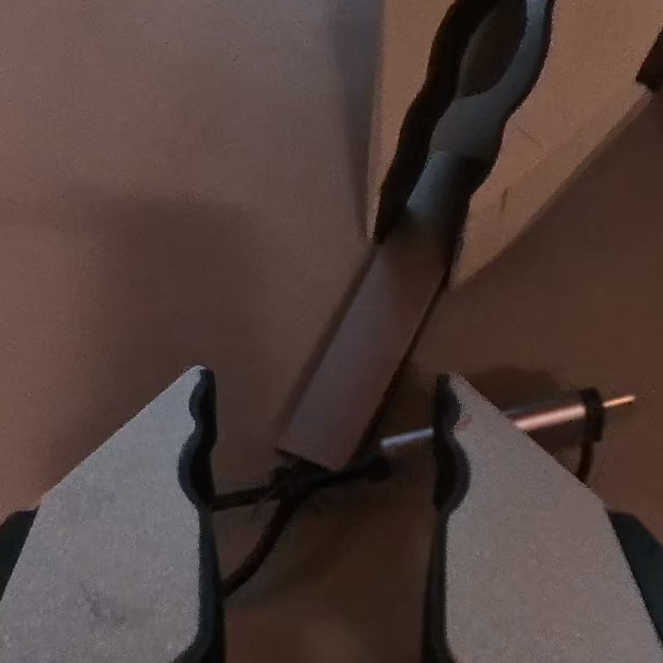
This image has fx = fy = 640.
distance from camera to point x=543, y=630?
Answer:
The camera is 7.0 centimeters from point x=543, y=630.
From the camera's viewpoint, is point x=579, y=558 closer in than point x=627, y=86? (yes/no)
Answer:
Yes.
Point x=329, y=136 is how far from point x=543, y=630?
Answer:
Approximately 18.4 centimeters.
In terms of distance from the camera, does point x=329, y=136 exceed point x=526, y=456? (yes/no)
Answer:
Yes.
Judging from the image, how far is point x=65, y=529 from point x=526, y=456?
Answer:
Close to 7.1 centimeters.
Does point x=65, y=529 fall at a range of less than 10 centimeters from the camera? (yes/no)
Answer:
Yes.
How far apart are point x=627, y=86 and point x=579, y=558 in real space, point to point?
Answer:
Roughly 10.8 centimeters in a straight line.
